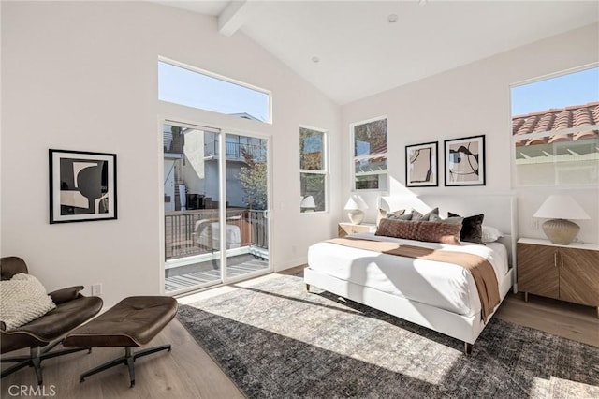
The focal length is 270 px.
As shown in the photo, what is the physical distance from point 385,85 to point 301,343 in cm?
438

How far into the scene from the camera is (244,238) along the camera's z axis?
14.3ft

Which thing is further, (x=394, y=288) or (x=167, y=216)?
(x=167, y=216)

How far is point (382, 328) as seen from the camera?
2.70 meters

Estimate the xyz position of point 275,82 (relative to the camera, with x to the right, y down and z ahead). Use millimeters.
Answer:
(-401, -1960, 4613)

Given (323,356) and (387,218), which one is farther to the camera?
(387,218)

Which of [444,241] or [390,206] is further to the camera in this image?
[390,206]

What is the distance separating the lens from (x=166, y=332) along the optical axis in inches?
107

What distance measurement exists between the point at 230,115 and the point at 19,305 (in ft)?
10.0

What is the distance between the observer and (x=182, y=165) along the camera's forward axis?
3.69 m

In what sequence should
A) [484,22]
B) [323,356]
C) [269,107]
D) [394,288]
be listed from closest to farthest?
[323,356], [394,288], [484,22], [269,107]

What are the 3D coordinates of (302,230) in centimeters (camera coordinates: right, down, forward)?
(6, 58, 507)

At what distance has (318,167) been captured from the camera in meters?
5.48

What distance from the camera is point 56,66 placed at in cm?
275

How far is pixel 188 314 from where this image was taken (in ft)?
10.1

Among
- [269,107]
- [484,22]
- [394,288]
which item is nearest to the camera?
[394,288]

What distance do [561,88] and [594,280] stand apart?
91.4 inches

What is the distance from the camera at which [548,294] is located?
3127mm

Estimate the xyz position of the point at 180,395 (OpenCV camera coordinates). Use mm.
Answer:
(-812, 1334, 1865)

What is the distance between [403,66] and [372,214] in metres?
2.58

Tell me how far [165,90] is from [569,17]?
4836mm

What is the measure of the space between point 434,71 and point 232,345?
4706mm

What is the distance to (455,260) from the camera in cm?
253
